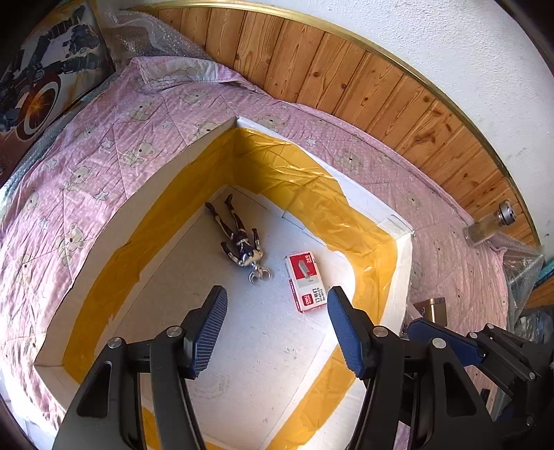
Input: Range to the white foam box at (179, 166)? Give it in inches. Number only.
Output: 6.6
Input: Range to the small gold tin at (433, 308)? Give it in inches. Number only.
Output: 10.0
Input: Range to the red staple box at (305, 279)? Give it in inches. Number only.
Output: 9.9
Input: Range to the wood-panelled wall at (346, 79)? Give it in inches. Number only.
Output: 14.0
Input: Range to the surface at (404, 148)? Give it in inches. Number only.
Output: 17.2
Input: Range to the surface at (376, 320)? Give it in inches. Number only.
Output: 6.7
